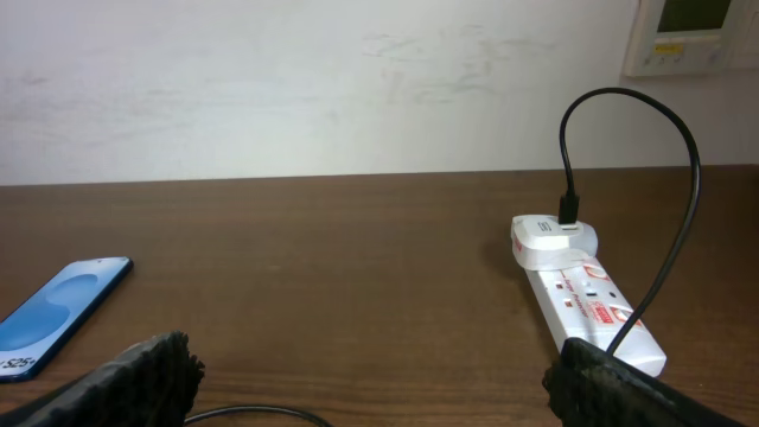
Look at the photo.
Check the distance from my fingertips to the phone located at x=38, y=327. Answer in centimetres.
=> Right now, the phone located at x=38, y=327 is 39.9 cm from the gripper tips.
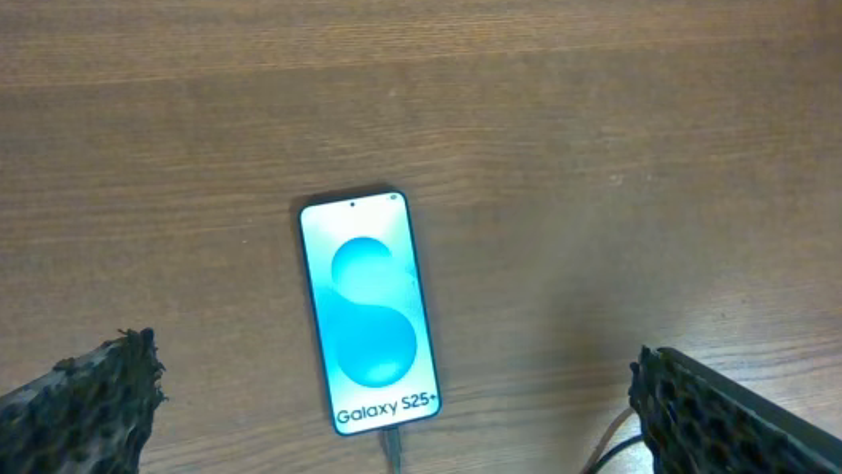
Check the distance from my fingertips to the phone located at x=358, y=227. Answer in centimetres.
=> Right now, the phone located at x=358, y=227 is 25.9 cm from the gripper tips.
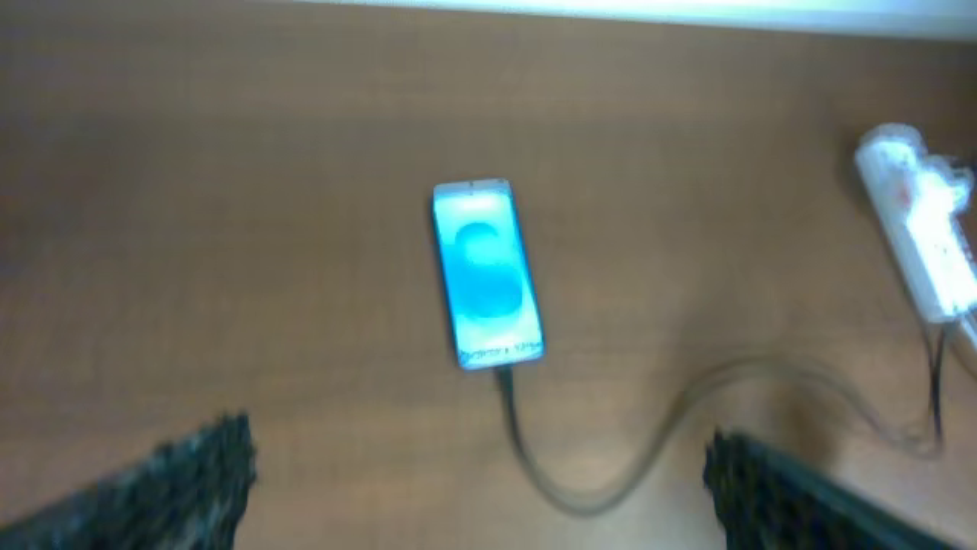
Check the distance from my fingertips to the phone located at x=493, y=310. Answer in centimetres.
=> Right now, the phone located at x=493, y=310 is 32.1 cm from the gripper tips.
